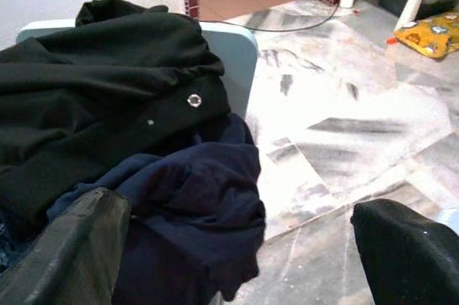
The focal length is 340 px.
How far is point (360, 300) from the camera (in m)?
0.85
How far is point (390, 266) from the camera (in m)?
0.08
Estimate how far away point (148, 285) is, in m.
0.31
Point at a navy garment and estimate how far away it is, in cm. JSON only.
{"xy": [194, 241], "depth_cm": 30.8}
